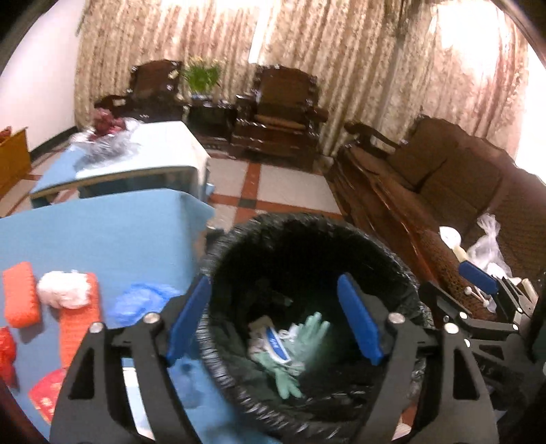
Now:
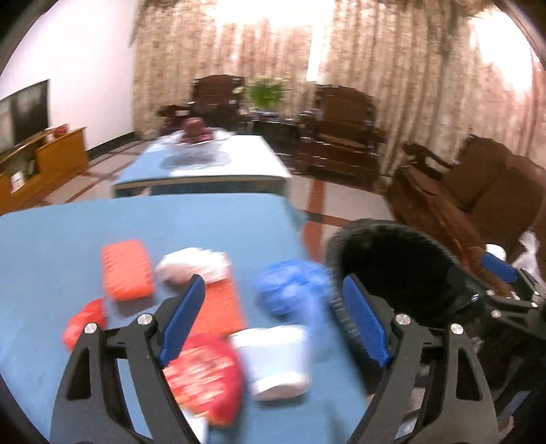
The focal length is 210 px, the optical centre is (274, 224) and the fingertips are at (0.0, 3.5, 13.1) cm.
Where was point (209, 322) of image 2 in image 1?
[67, 354]
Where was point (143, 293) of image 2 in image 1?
[32, 320]
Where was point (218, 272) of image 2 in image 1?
[81, 296]
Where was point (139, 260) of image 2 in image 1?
[26, 285]
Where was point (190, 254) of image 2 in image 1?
[54, 278]
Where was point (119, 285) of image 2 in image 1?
[13, 312]
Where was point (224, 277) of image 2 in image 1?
[86, 302]
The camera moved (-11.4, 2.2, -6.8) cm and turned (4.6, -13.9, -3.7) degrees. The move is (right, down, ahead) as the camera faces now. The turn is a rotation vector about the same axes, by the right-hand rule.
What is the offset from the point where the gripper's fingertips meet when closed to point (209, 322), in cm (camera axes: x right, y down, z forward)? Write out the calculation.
In image 1: (67, 354)
Lens distortion: too large to triangulate
Estimated depth: about 21.5 cm
Right of the camera: about -7.5 cm
Down from the camera: about 11.2 cm
From the fingertips = (right, down, depth) - fingertips = (-7.5, 11.2, 21.5) - (0.0, 3.5, 13.1) = (-7.5, 7.7, 8.4) cm
Between the fingers? no
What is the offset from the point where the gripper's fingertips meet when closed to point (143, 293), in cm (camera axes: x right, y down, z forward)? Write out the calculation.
In image 1: (32, 320)
Lens distortion: too large to triangulate
Estimated depth: about 22.6 cm
Right of the camera: about -17.2 cm
Down from the camera: about 9.1 cm
From the fingertips = (right, down, depth) - fingertips = (-17.2, 9.1, 22.6) - (0.0, 3.5, 13.1) = (-17.2, 5.6, 9.5) cm
Between the fingers? no
